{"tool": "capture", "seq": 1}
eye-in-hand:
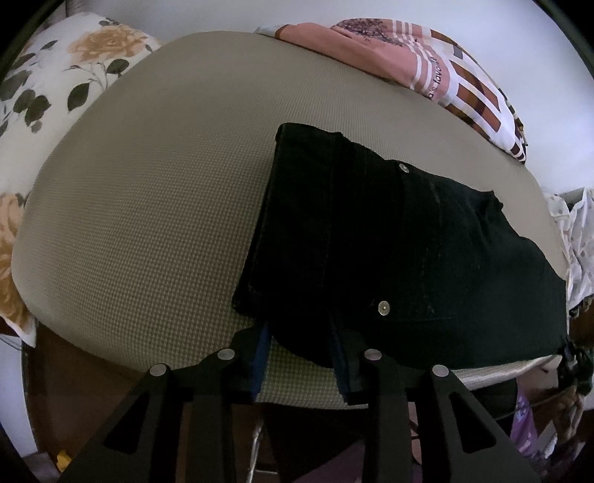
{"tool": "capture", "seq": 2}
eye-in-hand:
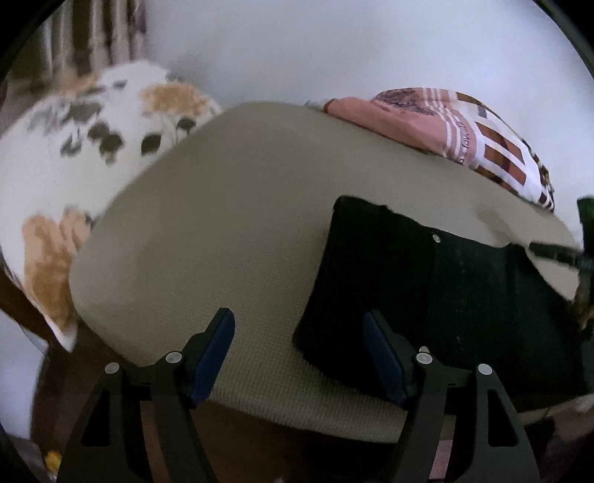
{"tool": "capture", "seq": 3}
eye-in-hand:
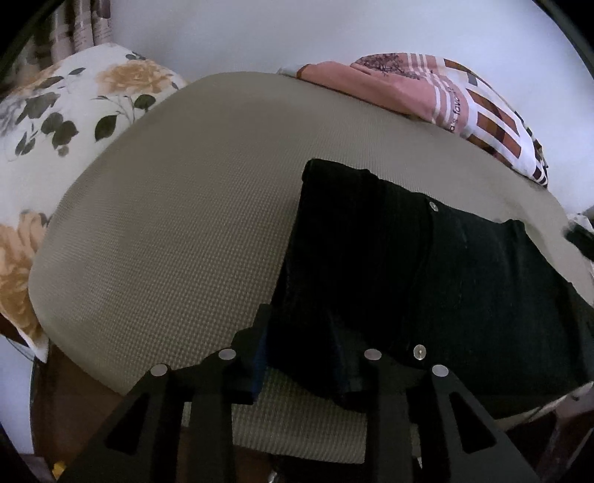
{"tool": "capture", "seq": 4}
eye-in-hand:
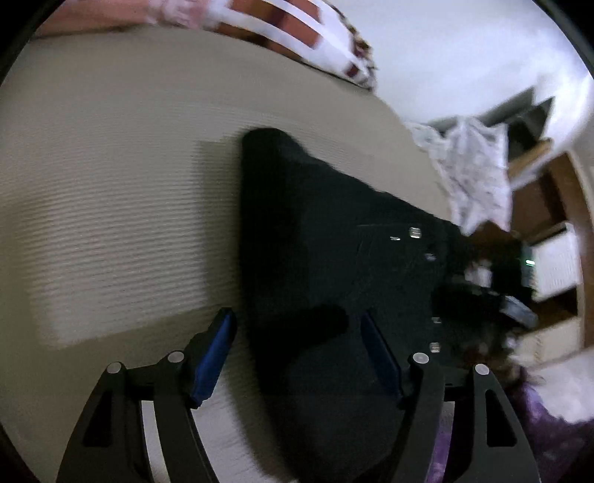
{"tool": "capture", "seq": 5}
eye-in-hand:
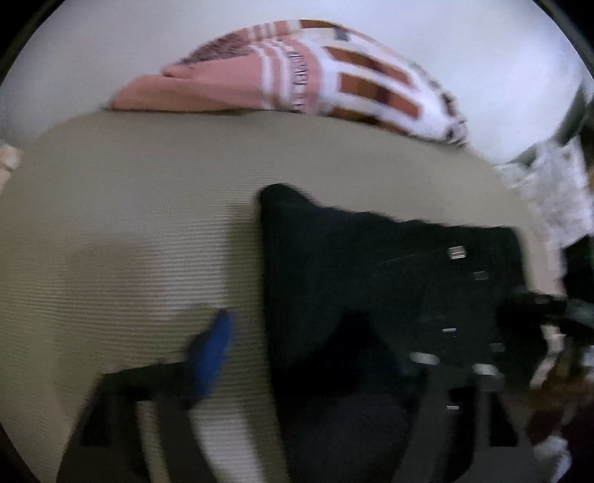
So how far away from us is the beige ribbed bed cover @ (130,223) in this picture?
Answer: 6.0 inches or so.
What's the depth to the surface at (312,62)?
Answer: It's 9.0 inches away.
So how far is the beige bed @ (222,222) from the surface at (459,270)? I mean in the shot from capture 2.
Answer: 10.1 inches or so.
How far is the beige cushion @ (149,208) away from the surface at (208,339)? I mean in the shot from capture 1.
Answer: I'd say 4.4 inches.
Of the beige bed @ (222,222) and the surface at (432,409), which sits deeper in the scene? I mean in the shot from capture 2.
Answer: Farther: the beige bed @ (222,222)
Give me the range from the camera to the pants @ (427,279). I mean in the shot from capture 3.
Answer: Roughly 5.3 inches from the viewpoint.
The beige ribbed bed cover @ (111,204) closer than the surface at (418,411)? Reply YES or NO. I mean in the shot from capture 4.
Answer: NO
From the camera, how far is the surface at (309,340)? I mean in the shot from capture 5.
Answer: The surface at (309,340) sits about 4.5 inches away.
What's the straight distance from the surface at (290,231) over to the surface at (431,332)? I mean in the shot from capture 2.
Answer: They're about 6.6 inches apart.
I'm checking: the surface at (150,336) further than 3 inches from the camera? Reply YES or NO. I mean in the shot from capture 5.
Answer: YES
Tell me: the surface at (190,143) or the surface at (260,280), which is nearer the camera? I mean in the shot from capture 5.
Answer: The surface at (260,280) sits closer.
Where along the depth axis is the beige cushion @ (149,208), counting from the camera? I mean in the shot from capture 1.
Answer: 6.1 inches.
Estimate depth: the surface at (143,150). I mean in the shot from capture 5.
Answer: I'd estimate 7.9 inches.
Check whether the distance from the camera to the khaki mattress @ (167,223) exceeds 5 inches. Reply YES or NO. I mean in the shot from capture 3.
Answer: YES
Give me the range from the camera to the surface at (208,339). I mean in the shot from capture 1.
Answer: Roughly 5.3 inches from the viewpoint.
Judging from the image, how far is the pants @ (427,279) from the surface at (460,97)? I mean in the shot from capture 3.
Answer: About 16.5 inches, straight-line.
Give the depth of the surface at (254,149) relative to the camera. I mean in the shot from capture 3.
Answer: 9.2 inches, roughly.
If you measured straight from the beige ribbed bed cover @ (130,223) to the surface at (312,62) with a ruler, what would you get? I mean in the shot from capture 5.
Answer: My estimate is 11.3 inches.
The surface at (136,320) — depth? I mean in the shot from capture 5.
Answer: Roughly 4.6 inches from the viewpoint.
